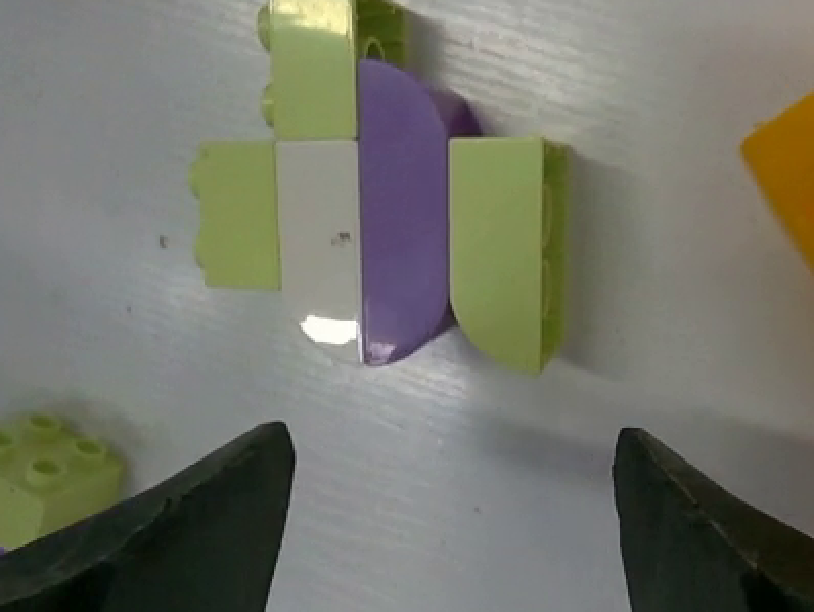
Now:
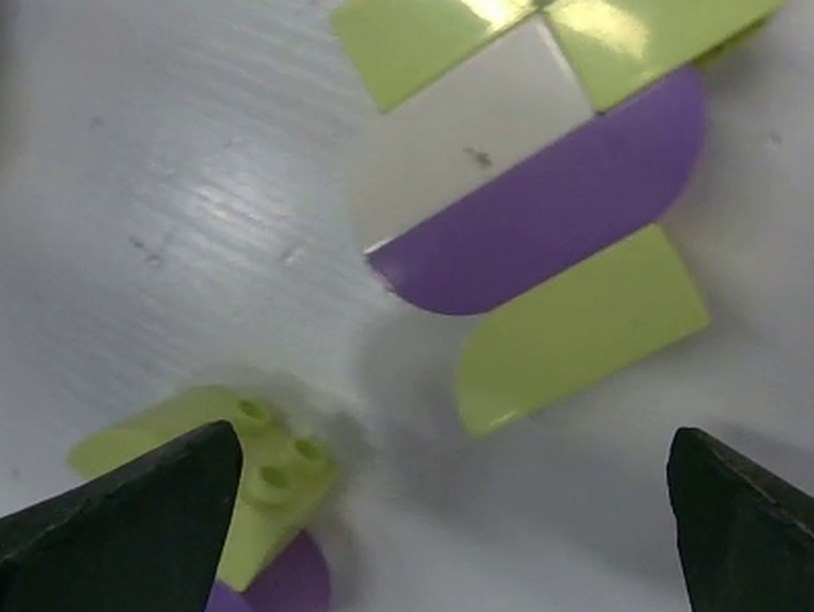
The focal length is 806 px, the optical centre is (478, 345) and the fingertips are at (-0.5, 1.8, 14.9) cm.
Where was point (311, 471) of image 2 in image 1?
[91, 462]
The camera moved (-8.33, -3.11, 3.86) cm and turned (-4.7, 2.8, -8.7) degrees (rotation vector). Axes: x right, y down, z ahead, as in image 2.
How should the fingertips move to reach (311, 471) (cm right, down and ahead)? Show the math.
Same point in image 1: (91, 462)
Lens distortion: small
Corrected for the turn = (91, 462) rotated by (4.7, -2.8, 8.7) degrees = (35, 334)
Disparity in x = 35 - 311 = -276 px
Pixels from centre = 35 - 478 = -443 px
Depth = (focal length * move right - pixels from centre * move ahead) / disparity = (806 * (-8.33) - (-443) * 3.86) / (-276) = (-6713.98 - (-1709.98)) / (-276) = -5004 / (-276) = 18.1 cm
Right of the camera = (x - centre x) * depth / focal length = (311 - 478) * 18.1 / 806 = -3.8 cm
Down from the camera = (y - centre y) * depth / focal length = (471 - 345) * 18.1 / 806 = 2.8 cm
Offset = (right, down, depth) - fingertips = (-3.8, 2.8, 18.1) - (-0.5, 1.8, 14.9) = (-3.3, 1.0, 3.2) cm
Between the fingers? no
